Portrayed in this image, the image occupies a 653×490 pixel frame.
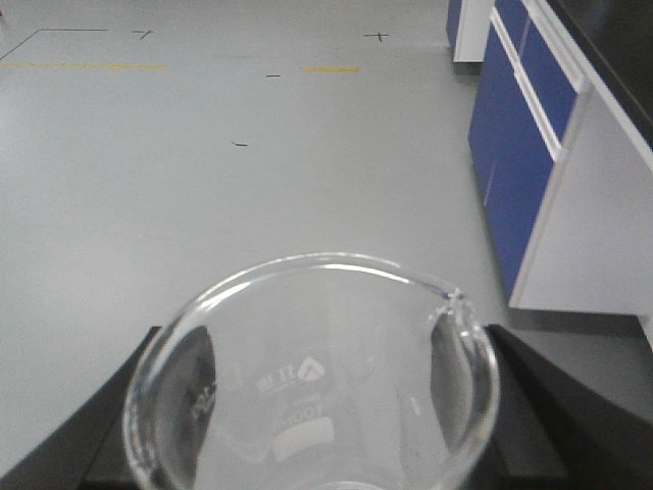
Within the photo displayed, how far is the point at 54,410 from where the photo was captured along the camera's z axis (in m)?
1.169

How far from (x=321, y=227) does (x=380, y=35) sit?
166.8 centimetres

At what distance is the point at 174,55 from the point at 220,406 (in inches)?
112.52

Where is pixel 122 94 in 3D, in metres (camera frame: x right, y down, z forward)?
(-0.939, -0.621, 2.364)

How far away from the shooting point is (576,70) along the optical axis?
35.83 inches

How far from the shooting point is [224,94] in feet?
7.725

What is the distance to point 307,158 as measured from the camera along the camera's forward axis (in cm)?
193.7

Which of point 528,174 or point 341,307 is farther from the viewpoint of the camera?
point 528,174

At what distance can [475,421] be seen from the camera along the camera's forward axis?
0.090 metres

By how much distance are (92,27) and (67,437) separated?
11.356 feet

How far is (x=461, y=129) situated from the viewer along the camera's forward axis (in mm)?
2080

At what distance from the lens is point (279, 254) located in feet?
5.019

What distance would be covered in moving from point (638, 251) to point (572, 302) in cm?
19.5

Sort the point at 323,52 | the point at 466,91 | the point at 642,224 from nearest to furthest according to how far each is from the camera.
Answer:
the point at 642,224 < the point at 466,91 < the point at 323,52

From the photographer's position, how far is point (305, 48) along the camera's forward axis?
273.4cm

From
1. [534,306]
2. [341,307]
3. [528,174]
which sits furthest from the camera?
[534,306]

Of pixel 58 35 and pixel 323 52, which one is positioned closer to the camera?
pixel 323 52

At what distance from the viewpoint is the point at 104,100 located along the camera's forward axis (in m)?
2.324

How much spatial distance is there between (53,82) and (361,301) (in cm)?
280.1

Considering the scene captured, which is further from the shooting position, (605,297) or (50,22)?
(50,22)

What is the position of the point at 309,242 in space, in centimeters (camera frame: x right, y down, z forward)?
(-4.9, 4.6, 158.5)

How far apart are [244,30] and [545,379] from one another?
313.7 cm

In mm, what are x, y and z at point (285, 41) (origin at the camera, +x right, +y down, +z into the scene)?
(-221, -1036, 2812)
